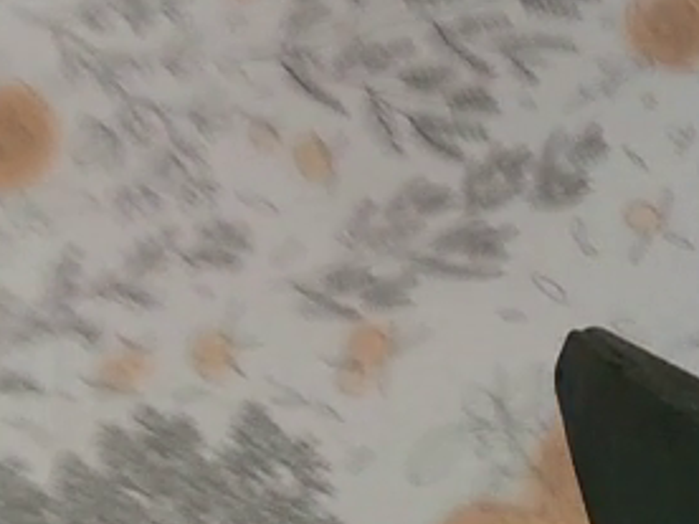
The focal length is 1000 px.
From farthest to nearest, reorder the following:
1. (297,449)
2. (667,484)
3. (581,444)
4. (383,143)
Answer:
(383,143)
(297,449)
(581,444)
(667,484)

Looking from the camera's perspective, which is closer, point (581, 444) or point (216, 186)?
point (581, 444)

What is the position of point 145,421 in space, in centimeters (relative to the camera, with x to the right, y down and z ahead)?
(-6.1, 4.8, 29.7)

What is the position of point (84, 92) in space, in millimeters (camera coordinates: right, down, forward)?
(-89, -57, 325)

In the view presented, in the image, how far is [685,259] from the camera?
29.9 cm

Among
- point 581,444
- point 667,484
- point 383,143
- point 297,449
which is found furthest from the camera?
point 383,143

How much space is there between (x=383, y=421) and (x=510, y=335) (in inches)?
1.76

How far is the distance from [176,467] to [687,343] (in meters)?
0.151

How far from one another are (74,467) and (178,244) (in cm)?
7.4

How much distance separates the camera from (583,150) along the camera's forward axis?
1.015 ft

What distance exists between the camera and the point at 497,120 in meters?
0.313

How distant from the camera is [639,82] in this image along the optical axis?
0.314 m

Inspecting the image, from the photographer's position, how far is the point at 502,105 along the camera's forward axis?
314 mm

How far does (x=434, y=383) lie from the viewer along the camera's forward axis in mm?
294

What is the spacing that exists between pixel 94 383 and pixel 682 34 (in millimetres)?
211

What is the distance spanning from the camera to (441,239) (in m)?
0.305

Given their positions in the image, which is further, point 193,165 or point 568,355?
point 193,165

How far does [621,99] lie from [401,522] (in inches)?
5.66

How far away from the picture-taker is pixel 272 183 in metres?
0.313

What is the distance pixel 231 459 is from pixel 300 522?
27 mm

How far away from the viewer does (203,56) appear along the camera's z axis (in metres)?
0.325

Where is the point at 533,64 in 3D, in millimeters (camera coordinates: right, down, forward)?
(57, -62, 317)

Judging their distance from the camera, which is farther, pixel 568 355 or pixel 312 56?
pixel 312 56
